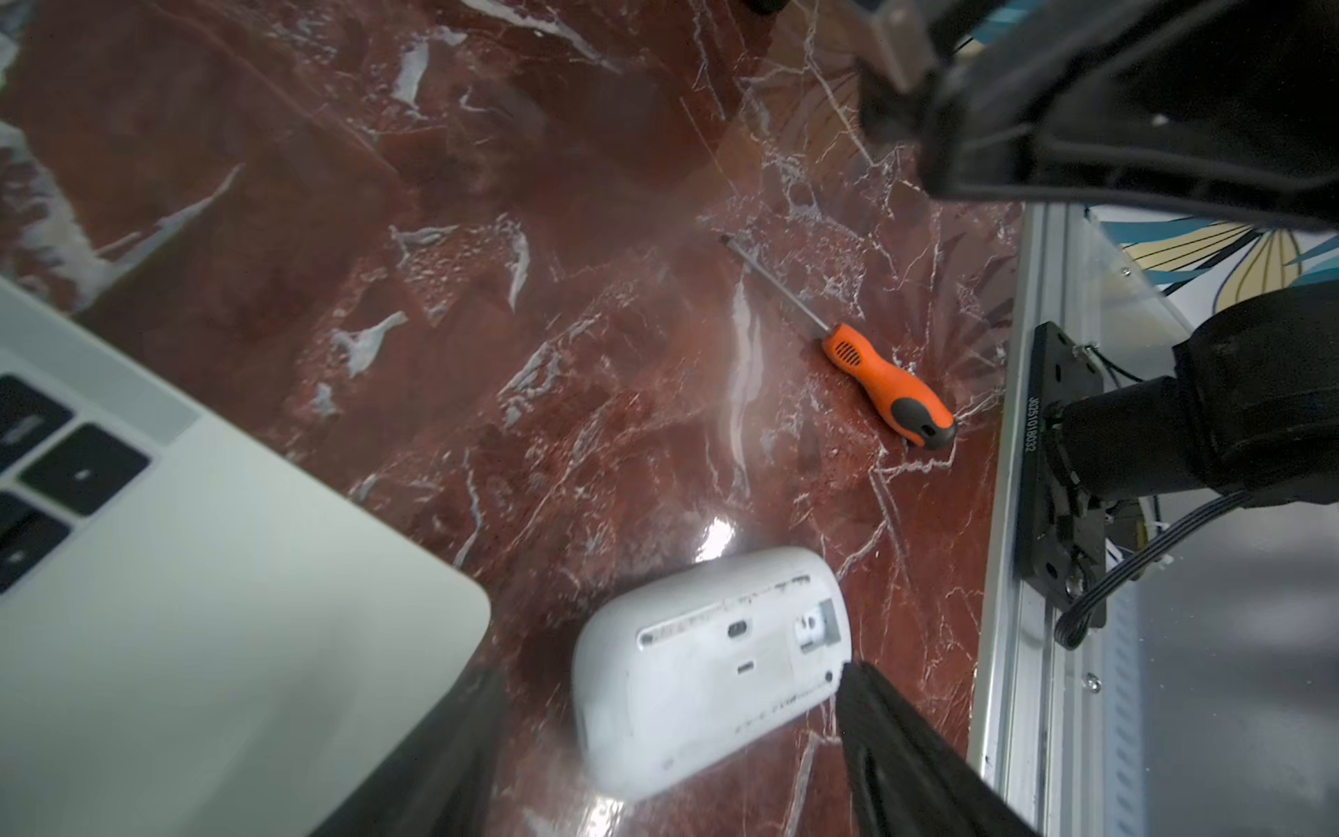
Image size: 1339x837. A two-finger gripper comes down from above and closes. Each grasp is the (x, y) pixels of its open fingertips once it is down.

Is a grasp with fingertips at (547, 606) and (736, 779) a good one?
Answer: Yes

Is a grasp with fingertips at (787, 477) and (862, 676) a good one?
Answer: No

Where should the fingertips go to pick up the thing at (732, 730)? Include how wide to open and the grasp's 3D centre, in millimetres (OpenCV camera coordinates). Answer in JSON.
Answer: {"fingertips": [[684, 536], [736, 765]], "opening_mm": 76, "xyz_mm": [15, 80, 174]}

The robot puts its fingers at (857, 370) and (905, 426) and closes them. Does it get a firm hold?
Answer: No

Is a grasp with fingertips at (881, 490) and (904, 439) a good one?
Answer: No

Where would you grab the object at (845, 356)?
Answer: [[856, 437], [896, 356]]

